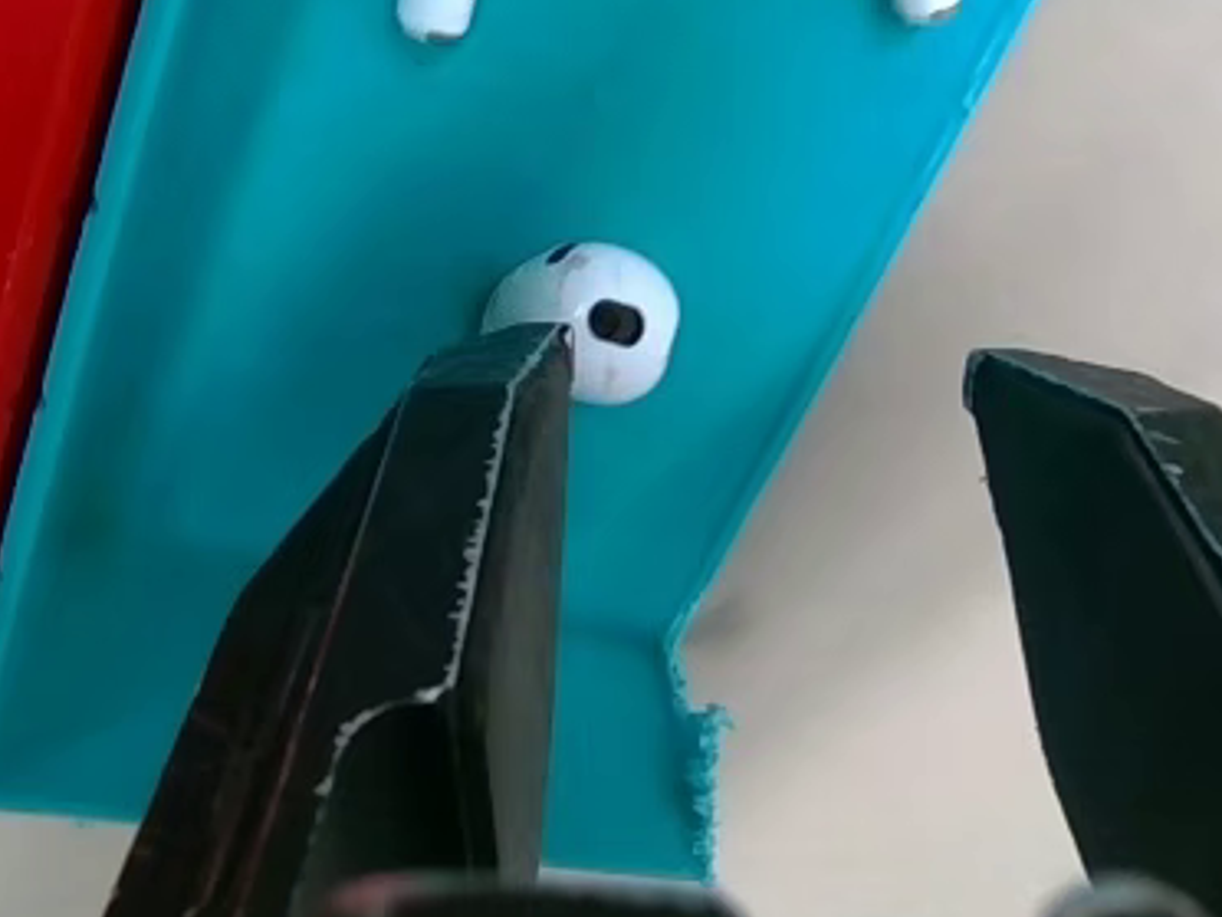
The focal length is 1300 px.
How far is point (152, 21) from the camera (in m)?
0.100
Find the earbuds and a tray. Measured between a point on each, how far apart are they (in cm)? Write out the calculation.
Earbuds: pixel (576, 313), depth ≈ 12.6 cm
Tray: pixel (734, 172), depth ≈ 13.2 cm
Gap in the image plane ≈ 2.1 cm
Depth gap = 13.2 - 12.6 = 0.6 cm
Distance = √(gap in the image plane² + depth gap²) = √(2.1² + 0.6²) = 2.2 cm
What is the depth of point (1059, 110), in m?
0.140
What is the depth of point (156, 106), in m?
0.110
